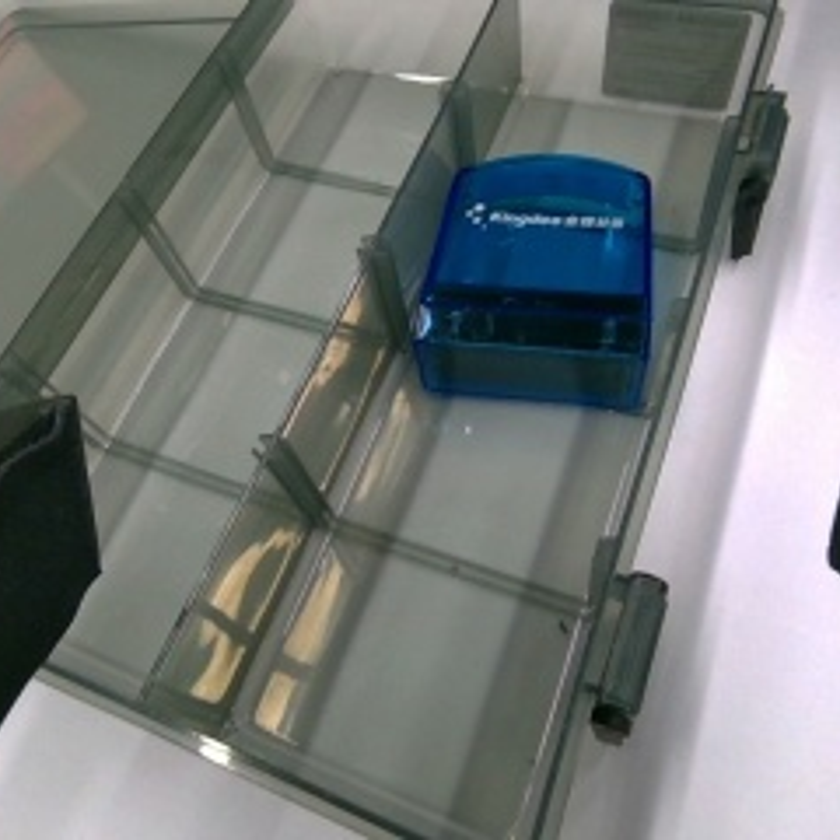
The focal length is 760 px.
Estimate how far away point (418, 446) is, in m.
0.179
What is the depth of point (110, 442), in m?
0.192
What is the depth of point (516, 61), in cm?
21.3
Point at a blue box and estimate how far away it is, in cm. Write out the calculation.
Location: (537, 292)
Endpoints: (430, 266), (650, 287)
Apparent size = √((650 - 430)² + (287 - 266)²) = 221 px
True size ≈ 4.8 cm
Depth = focal length × true size / apparent size = 760 × 4.8 / 221 = 16.5 cm
